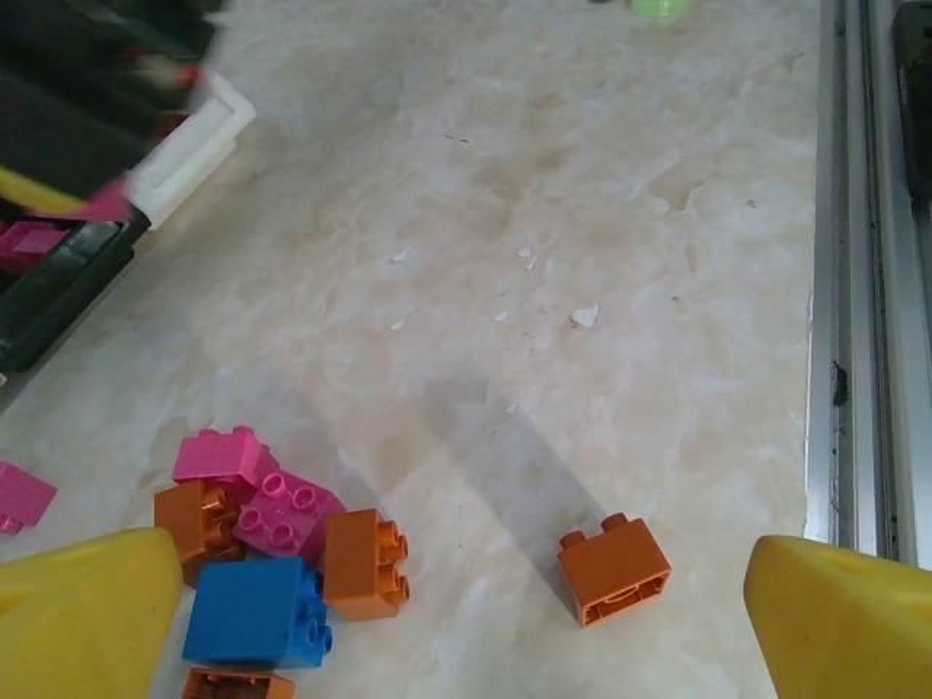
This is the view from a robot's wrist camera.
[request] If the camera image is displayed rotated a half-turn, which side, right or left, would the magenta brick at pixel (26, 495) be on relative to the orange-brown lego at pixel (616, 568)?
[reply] Right.
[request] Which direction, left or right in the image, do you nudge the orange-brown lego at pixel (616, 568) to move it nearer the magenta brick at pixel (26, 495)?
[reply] Left.
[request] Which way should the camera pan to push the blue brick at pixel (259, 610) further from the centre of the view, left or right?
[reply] Right.
